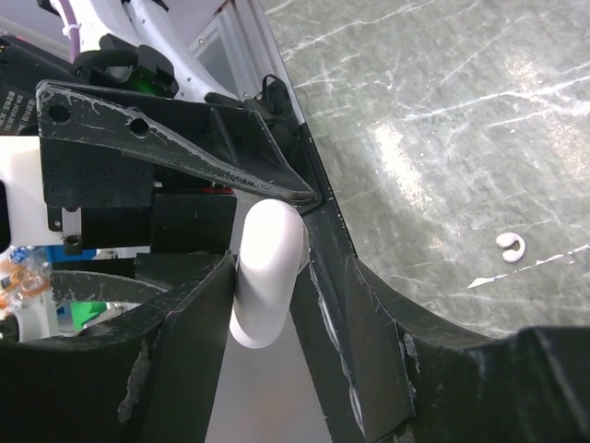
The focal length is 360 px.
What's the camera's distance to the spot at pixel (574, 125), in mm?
Approximately 326mm.
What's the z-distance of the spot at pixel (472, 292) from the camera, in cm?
It's 37cm away.
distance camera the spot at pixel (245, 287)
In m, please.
It's roughly 0.14m from the lens.
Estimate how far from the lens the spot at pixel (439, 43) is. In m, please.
Approximately 0.40m.
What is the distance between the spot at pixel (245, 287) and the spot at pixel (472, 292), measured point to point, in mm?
Roughly 300mm.
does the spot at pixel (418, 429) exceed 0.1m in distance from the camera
no
